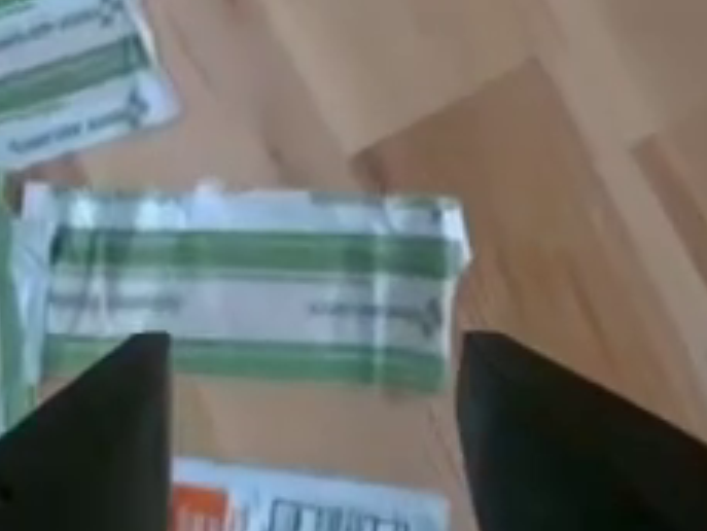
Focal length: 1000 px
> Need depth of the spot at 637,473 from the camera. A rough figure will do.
about 8 centimeters
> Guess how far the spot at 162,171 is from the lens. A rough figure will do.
about 18 centimeters
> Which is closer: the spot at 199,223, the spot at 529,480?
the spot at 529,480
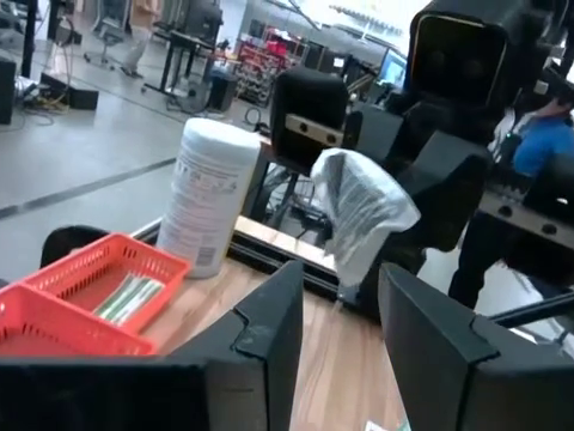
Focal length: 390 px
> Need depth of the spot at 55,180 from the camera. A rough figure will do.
about 272 centimeters
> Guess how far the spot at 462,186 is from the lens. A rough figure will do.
about 18 centimeters
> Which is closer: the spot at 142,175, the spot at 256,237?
the spot at 256,237
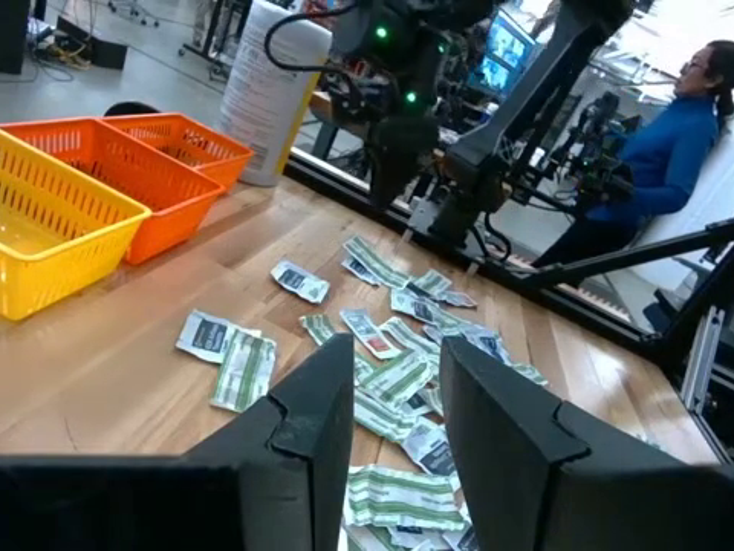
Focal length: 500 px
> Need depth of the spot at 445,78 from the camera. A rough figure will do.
about 57 centimeters
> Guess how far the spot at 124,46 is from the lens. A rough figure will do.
about 441 centimeters
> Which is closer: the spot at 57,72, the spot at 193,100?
the spot at 57,72
